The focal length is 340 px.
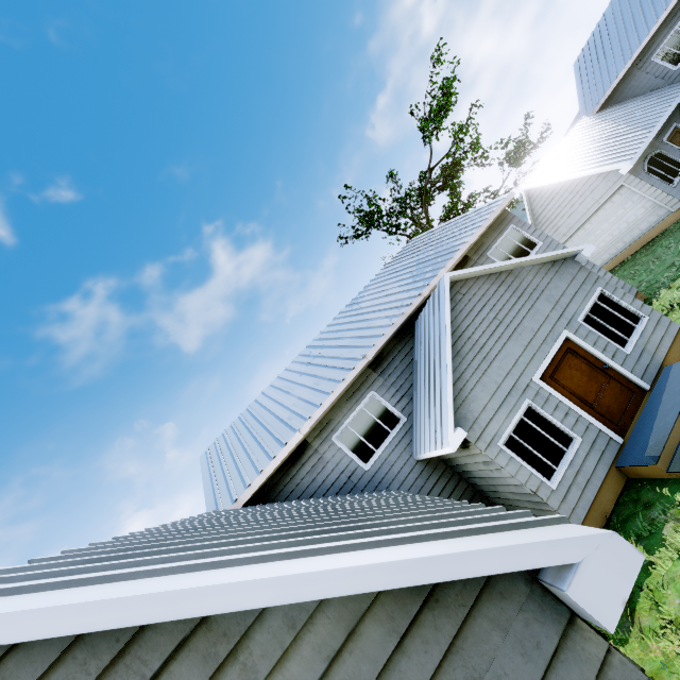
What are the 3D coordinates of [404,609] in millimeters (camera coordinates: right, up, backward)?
(406, -1700, -2146)

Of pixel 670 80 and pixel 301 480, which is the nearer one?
pixel 301 480

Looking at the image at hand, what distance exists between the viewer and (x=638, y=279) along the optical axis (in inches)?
579

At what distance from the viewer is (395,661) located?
2055 mm

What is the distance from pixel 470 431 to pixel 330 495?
448 cm

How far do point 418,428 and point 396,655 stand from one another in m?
7.98

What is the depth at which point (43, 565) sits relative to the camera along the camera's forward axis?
10.0 feet

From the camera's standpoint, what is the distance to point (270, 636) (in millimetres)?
2072

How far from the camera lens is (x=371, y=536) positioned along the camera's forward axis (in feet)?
9.25

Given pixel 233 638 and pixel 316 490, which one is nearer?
pixel 233 638

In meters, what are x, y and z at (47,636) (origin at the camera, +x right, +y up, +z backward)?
(-1.55, -1.57, -1.80)

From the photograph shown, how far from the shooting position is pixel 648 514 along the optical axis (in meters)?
6.28

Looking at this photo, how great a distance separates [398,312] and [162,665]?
10254mm

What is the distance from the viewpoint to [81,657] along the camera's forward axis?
201cm

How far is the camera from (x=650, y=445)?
6.88 m

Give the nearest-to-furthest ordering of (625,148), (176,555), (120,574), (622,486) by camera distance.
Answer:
(120,574), (176,555), (622,486), (625,148)

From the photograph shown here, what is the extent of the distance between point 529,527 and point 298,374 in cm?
1196

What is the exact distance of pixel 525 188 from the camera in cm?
1870

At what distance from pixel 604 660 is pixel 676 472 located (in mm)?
6149

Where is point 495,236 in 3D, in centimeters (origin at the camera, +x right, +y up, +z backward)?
(612, 407, -1337)

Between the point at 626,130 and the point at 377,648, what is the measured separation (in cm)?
2408

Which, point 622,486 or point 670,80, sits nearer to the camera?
point 622,486

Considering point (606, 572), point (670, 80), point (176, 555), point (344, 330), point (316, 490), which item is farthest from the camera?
point (670, 80)
